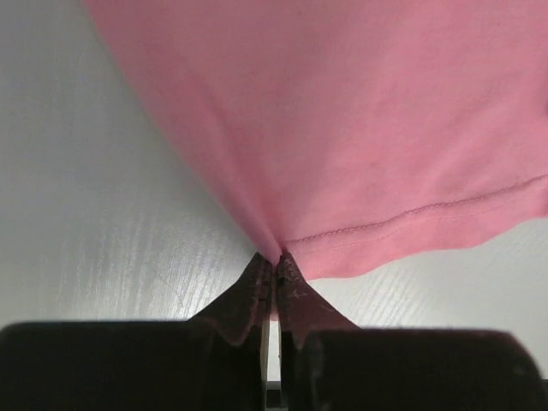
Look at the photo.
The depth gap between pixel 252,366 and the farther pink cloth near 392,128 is 2.8 inches.
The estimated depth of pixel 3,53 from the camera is 3.7 inches.
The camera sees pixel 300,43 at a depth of 4.2 inches.
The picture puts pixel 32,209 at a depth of 4.6 inches.
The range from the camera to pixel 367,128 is 4.9 inches.
